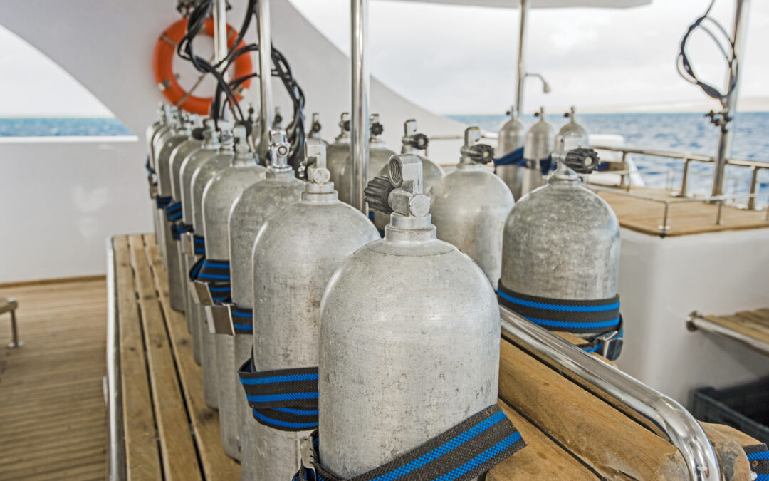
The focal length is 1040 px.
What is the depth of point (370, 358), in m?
1.463
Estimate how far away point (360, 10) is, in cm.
205.6
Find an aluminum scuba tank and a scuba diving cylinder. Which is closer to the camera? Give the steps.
Aluminum scuba tank: pixel (241, 271), depth ≈ 203.8 cm
Scuba diving cylinder: pixel (297, 307), depth ≈ 174.4 cm
Compare the depths: 174.4 < 203.8
Answer: scuba diving cylinder
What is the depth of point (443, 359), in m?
1.461
